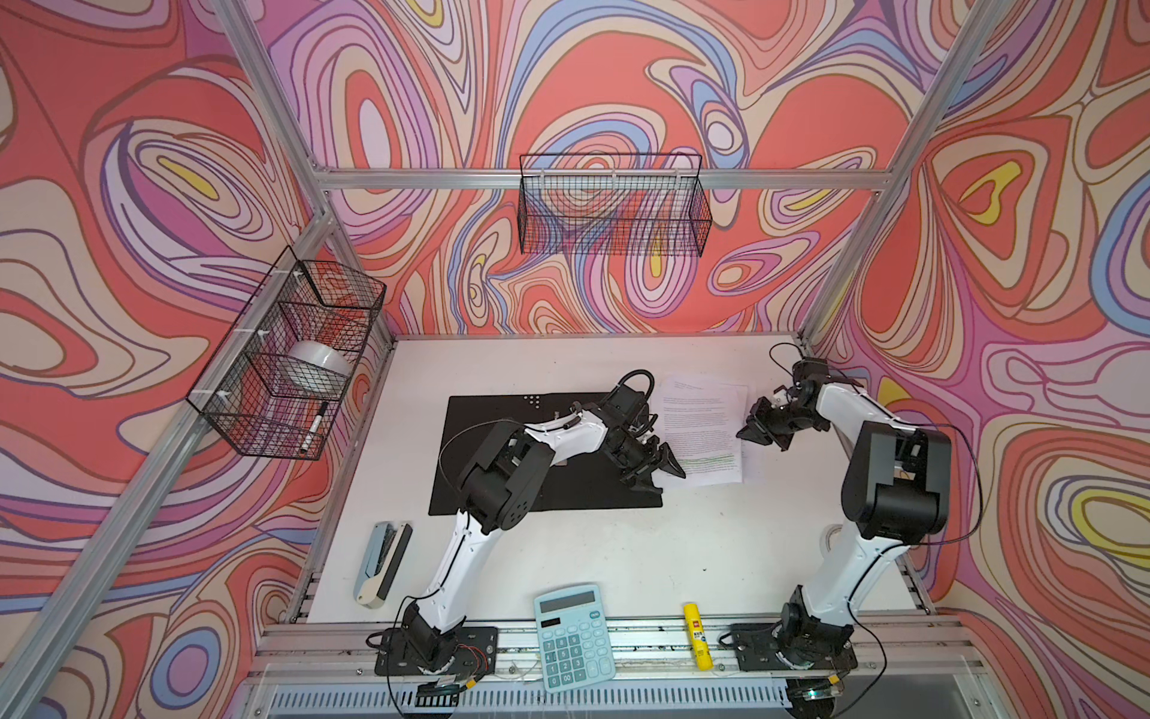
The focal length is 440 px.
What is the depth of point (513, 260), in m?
1.10
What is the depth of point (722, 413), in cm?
104.2
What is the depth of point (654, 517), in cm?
90.8
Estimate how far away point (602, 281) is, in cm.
115.7
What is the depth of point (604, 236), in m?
1.06
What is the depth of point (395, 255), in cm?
107.5
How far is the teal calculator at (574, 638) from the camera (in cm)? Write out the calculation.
Opposite edges: (539, 644), (608, 631)
True size ≈ 11.9 cm
Size in the image = √((608 - 539)² + (644 - 631)²) = 70 px
Distance from the camera = focal length × true size / size in the image = 440 × 11.9 / 70 = 74.8 cm
